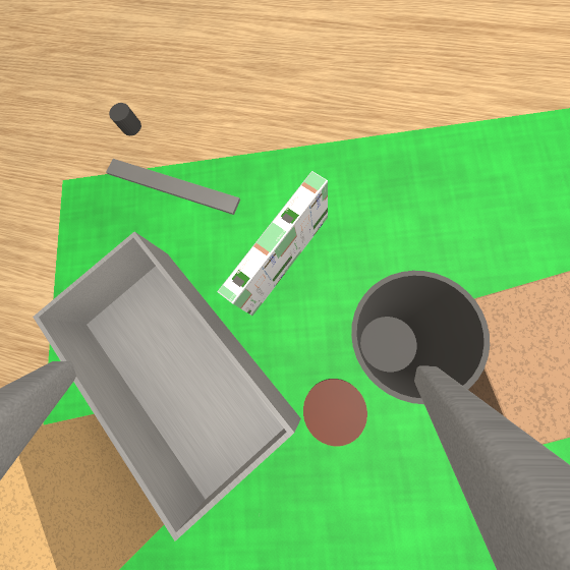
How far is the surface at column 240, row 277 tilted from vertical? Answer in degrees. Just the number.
90

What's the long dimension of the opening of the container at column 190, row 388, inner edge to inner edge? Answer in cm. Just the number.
18.7

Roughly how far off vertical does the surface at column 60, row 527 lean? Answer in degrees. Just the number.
0

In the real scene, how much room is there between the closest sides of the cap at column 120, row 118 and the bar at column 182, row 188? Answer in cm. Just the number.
3.2

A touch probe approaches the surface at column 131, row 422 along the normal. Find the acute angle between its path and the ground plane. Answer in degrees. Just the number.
0

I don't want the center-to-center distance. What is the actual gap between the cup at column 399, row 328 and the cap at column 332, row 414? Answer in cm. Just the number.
1.8

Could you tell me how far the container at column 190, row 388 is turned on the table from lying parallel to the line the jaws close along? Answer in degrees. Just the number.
48

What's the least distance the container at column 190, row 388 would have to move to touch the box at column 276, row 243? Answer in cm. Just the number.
2.1

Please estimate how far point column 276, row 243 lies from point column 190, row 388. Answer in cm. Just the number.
14.9

